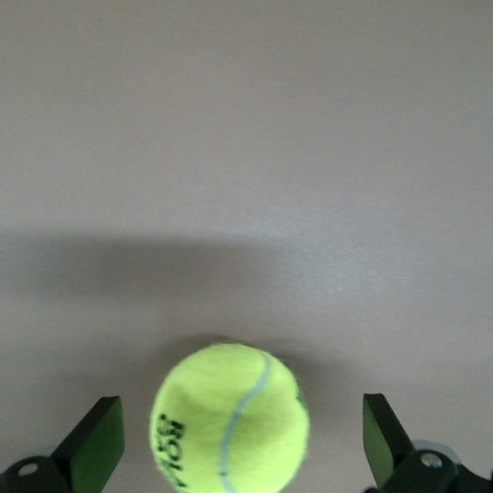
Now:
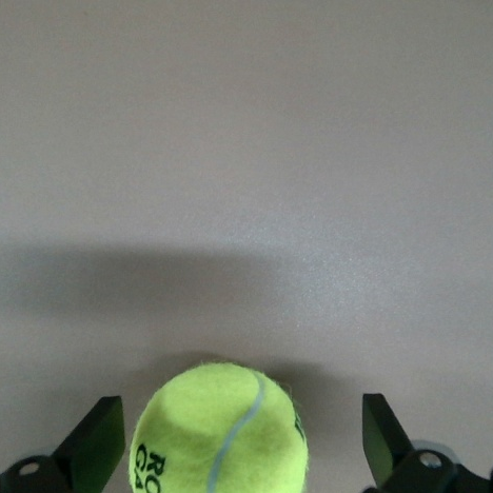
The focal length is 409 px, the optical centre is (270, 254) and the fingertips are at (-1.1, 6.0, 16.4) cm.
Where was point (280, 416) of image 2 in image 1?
[284, 389]
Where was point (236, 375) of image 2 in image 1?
[244, 353]
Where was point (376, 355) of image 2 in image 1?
[372, 337]
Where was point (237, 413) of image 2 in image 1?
[245, 386]
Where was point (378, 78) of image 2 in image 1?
[373, 78]
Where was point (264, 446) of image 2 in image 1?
[270, 414]
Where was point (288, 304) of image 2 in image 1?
[290, 290]
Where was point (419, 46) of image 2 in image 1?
[411, 48]
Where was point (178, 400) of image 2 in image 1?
[193, 375]
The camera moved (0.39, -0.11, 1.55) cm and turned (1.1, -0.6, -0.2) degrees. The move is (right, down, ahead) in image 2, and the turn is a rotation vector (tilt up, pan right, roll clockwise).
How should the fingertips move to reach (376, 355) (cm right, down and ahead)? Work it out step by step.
Match in image 1: (372, 337)
Lens distortion: small
With the camera's turn undone = (372, 337) rotated by (-1.1, 0.6, 0.2) degrees = (377, 346)
Disparity in y = 346 − 355 = -9 px, too small to triangulate
Estimated depth ≈ 20.4 cm
Right of the camera = (x − centre x) × depth ÷ focal length = (376 − 270) × 20.4 ÷ 409 = 5.3 cm
Down from the camera = (y − centre y) × depth ÷ focal length = (355 − 254) × 20.4 ÷ 409 = 5.0 cm
Offset = (right, down, depth) − fingertips = (5.3, 5.0, 20.4) − (-1.1, 6.0, 16.4) = (6.4, -1.0, 4.0) cm
Would the fingertips close on that exact spot? no
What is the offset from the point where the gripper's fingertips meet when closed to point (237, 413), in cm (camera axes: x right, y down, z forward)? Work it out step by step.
Match in image 1: (245, 386)
Lens distortion: small
With the camera's turn undone = (245, 386) rotated by (-1.1, 0.6, 0.2) degrees = (249, 395)
Disparity in y = 395 − 413 = -18 px
Pixels from centre = 395 − 254 = 141 px
Depth = (focal length × move down − pixels from centre × move ahead) ÷ disparity = (409 × (-0.11) − 141 × 1.55) ÷ (-18) = (-44.99 − 218.55) ÷ (-18) = -263.54 ÷ (-18) = 14.6 cm
Right of the camera = (x − centre x) × depth ÷ focal length = (237 − 270) × 14.6 ÷ 409 = -1.2 cm
Down from the camera = (y − centre y) × depth ÷ focal length = (413 − 254) × 14.6 ÷ 409 = 5.7 cm
Offset = (right, down, depth) − fingertips = (-1.2, 5.7, 14.6) − (-1.1, 6.0, 16.4) = (-0.1, -0.3, -1.8) cm
Would the fingertips close on that exact spot? yes
